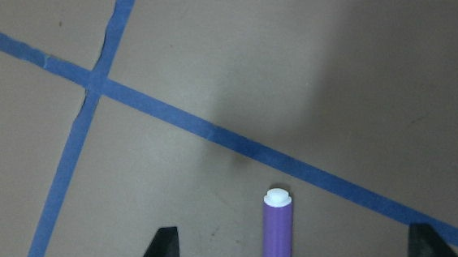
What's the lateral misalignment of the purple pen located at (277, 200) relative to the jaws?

0.5 cm left

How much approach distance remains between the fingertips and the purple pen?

4.4 cm

